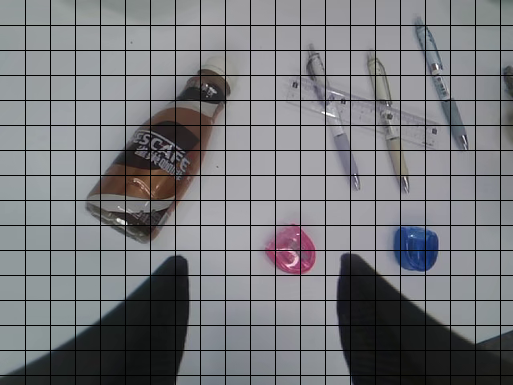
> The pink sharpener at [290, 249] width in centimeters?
About 4.2 centimetres
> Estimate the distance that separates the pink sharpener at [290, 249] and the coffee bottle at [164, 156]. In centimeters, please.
About 13.5 centimetres
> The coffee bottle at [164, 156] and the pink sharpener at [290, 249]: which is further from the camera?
The pink sharpener
